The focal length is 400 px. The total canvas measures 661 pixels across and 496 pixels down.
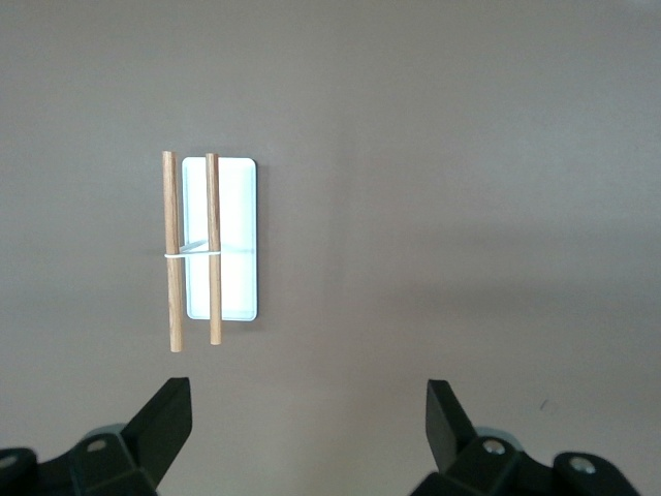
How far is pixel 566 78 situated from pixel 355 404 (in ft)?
1.86

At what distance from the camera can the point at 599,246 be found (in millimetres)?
581

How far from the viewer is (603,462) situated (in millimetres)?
96

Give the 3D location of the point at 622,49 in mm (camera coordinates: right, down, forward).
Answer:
(395, -279, 545)

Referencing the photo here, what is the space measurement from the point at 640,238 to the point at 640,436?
1.021 feet

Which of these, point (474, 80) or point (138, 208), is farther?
point (138, 208)

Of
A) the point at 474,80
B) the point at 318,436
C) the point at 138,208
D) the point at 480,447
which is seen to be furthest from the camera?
the point at 318,436

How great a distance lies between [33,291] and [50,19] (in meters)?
0.40

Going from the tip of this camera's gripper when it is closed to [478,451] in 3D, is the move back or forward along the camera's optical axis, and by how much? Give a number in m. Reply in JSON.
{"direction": "back", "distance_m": 0.061}

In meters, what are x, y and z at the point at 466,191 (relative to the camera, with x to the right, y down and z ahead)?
(0.192, -0.088, 0.578)

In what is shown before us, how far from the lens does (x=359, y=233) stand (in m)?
0.59

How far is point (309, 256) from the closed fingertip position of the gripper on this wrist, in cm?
43.8

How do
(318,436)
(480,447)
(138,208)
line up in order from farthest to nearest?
(318,436), (138,208), (480,447)

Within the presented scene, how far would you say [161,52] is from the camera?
56.5cm

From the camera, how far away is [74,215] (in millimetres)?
601

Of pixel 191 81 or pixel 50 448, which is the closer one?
pixel 191 81

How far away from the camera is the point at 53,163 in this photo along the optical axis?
23.30 inches

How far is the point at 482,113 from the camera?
562 mm

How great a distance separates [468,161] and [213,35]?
403mm

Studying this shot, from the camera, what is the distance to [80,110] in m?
0.58

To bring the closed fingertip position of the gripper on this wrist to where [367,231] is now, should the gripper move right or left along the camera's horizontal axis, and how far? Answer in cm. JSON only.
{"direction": "right", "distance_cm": 5.9}

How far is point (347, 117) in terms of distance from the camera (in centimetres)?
56.9

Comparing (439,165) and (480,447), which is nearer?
(480,447)

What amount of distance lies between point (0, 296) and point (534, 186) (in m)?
0.83

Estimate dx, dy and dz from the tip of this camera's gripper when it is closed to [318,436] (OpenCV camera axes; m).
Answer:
(-0.014, 0.232, 0.472)

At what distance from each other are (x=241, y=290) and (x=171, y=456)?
0.48m

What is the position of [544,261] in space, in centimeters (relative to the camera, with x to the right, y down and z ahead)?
(31.1, 1.4, 58.7)
